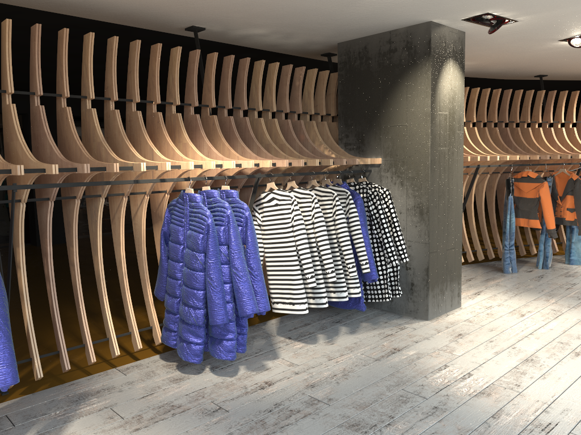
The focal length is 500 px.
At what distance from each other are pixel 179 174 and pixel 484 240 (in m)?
5.05

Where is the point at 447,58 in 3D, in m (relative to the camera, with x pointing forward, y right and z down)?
(4.75, 1.48, -1.43)

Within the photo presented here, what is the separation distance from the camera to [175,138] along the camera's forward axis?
4316 millimetres

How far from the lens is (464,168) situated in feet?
22.3

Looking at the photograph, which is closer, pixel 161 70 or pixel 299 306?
pixel 299 306

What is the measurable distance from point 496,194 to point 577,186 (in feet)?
38.4

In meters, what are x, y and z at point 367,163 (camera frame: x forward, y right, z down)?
(4.90, 0.75, -0.44)

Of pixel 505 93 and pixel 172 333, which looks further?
pixel 505 93

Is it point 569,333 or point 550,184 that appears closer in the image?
point 569,333

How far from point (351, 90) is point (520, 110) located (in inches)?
462

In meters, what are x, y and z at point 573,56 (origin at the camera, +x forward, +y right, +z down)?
(6.32, 3.55, -1.91)

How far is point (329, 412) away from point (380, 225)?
1.97 m

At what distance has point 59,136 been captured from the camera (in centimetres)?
377

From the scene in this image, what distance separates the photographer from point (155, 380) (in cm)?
360

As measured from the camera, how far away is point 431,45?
179 inches

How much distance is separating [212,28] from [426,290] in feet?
10.4

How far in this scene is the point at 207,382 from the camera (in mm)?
3545

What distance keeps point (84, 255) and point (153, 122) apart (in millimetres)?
5212

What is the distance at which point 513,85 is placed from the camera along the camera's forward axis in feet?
32.0

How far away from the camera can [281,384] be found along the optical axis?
349cm

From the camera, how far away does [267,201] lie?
421cm

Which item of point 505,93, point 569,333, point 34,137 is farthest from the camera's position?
point 505,93

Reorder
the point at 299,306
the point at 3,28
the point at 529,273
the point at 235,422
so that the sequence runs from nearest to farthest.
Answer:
the point at 235,422 → the point at 3,28 → the point at 299,306 → the point at 529,273
